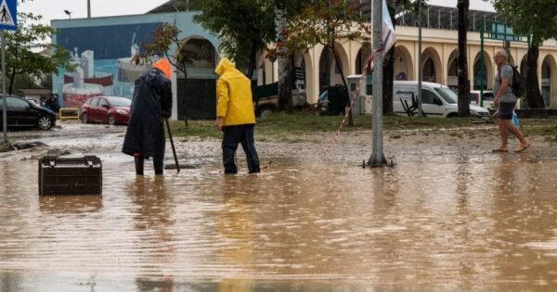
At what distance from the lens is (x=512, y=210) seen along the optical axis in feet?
26.8

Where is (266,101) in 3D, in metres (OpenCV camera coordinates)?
(-0.54, -2.08, 45.38)

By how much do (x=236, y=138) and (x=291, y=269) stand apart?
274 inches

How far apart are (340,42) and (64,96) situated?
1838 centimetres

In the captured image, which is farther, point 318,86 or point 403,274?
point 318,86

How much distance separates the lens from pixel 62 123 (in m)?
44.8

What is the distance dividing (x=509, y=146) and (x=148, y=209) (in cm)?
1041

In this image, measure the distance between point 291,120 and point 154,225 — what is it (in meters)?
23.0

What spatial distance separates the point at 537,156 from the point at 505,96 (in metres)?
1.26

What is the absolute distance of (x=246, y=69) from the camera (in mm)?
51469

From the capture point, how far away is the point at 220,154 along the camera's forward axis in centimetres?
1725

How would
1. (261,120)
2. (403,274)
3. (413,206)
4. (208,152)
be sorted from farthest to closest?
1. (261,120)
2. (208,152)
3. (413,206)
4. (403,274)

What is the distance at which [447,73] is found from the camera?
256 feet

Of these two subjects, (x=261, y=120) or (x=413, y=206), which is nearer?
(x=413, y=206)

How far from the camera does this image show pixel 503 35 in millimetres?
45625

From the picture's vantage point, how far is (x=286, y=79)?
115ft

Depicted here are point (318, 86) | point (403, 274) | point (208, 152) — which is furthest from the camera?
point (318, 86)

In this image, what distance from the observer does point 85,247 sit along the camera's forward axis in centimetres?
652

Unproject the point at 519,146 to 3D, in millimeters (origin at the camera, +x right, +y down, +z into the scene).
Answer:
(4149, 16, 16734)

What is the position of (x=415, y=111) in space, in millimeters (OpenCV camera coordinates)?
(5936, -1489, 42125)

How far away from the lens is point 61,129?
34.2m

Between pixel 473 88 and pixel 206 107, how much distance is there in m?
26.6
